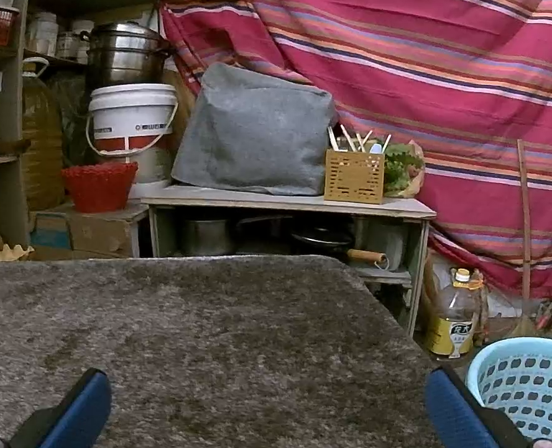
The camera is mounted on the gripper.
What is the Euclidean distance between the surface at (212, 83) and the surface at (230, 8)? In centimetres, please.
39.8
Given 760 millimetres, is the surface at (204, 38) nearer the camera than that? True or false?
False
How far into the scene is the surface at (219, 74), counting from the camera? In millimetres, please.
1076
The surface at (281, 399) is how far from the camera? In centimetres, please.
31.1
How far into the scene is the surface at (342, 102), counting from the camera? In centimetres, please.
126.7
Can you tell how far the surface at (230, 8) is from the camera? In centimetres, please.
122.3
